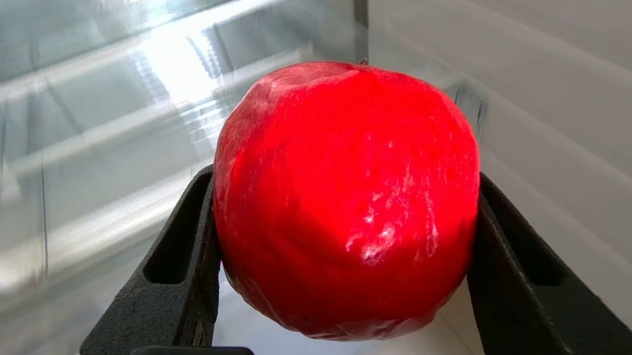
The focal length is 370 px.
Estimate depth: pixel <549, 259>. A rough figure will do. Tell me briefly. Pixel <549, 259> appears at a camera distance of 8 cm.
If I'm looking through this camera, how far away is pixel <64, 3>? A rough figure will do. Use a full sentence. From where the picture was taken, pixel <64, 3> is about 34 cm away.
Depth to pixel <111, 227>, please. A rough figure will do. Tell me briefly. Pixel <111, 227> sits 47 cm from the camera.
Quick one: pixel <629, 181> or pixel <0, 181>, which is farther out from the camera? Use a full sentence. In this photo, of pixel <0, 181> and pixel <629, 181>, the more distant one is pixel <0, 181>.
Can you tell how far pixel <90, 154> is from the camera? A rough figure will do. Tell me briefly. The distance from the camera to pixel <90, 154> is 47 cm.
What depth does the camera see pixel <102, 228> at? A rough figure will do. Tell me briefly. The camera's distance to pixel <102, 228> comes out to 47 cm.
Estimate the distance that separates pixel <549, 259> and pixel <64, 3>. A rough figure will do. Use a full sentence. The segment joining pixel <549, 259> and pixel <64, 3> has a length of 42 cm.
